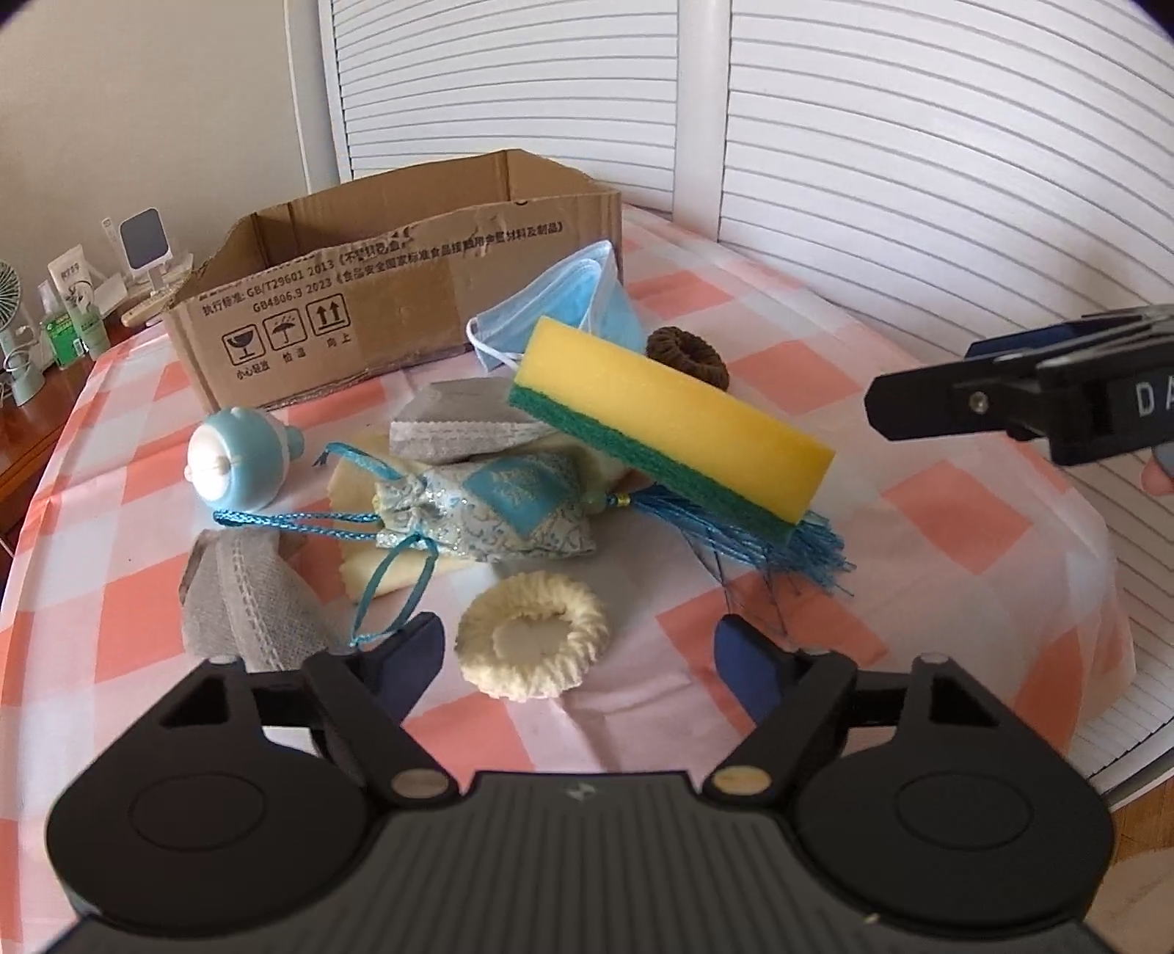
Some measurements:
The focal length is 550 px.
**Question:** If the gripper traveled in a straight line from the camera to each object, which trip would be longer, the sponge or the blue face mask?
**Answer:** the blue face mask

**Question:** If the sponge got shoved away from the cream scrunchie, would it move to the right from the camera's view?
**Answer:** yes

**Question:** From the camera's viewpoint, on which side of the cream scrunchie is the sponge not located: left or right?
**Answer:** left

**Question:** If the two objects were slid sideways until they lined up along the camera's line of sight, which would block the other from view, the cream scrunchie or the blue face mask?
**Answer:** the cream scrunchie

